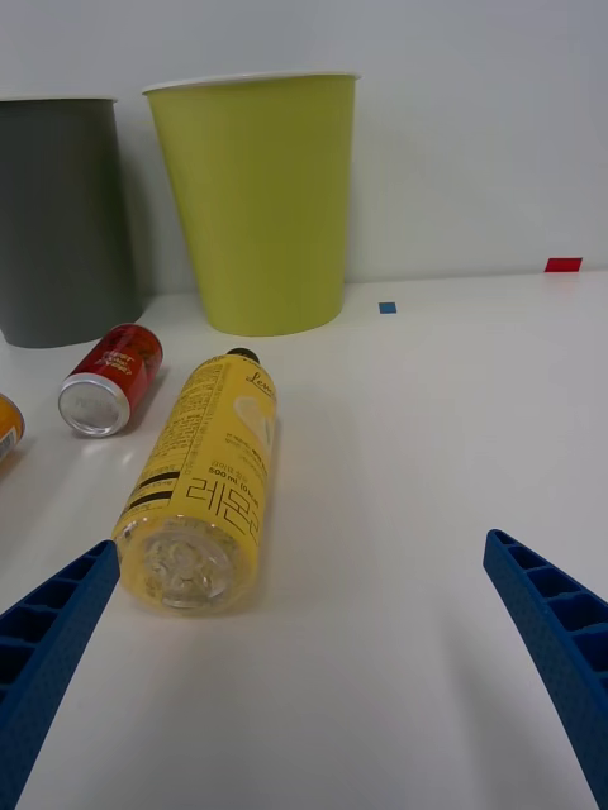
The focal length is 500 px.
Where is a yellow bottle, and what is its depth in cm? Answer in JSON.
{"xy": [195, 522], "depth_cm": 20.1}
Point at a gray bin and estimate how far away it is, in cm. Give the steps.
Location: (66, 255)
Edge pixels: (66, 99), (71, 342)
Size in the image = sqrt((71 - 66)^2 + (342 - 99)^2) = 243 px
True size ≈ 23.2 cm
Depth = focal length * true size / size in the image = 500 * 23.2 / 243 = 47.7 cm
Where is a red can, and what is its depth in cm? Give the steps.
Location: (107, 389)
Edge pixels: (82, 360), (140, 399)
Size in the image = sqrt((140 - 82)^2 + (399 - 360)^2) = 70 px
True size ≈ 5.1 cm
Depth = focal length * true size / size in the image = 500 * 5.1 / 70 = 36.4 cm
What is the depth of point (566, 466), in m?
0.306
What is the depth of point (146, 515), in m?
0.202
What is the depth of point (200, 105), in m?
0.406
